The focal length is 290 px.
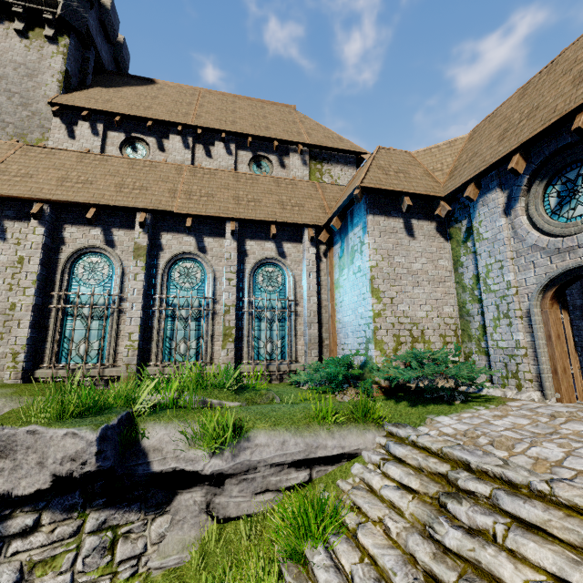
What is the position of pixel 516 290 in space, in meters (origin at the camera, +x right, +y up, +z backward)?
(5.60, 0.03, -7.27)

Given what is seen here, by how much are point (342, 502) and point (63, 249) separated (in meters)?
10.8

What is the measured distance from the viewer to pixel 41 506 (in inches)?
174

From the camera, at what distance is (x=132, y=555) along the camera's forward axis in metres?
4.81

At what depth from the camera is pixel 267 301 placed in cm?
1102

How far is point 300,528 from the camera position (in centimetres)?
435

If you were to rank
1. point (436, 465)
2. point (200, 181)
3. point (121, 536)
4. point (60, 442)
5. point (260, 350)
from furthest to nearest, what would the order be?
point (200, 181) > point (260, 350) > point (121, 536) > point (436, 465) > point (60, 442)

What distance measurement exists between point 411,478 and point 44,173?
45.8 feet

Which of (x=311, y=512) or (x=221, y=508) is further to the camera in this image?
(x=221, y=508)

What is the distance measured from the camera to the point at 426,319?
8.95 metres

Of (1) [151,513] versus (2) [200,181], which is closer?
(1) [151,513]

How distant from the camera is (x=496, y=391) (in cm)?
752

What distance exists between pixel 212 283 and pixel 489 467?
893 centimetres

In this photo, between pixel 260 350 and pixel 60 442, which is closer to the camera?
pixel 60 442

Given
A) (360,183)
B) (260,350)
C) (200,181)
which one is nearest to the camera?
(360,183)

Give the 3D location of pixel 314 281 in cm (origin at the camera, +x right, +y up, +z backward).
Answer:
(88, 40, -1107)

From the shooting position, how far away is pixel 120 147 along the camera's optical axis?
13.8 m

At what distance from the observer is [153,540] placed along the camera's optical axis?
5.03 m

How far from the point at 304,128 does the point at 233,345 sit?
1383 cm

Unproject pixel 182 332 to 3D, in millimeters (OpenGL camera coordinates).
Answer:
(-3769, -1435, -10094)

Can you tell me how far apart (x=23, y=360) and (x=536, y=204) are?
14.4 meters

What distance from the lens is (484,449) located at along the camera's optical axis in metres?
4.62

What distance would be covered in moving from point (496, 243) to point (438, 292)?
82.9 inches
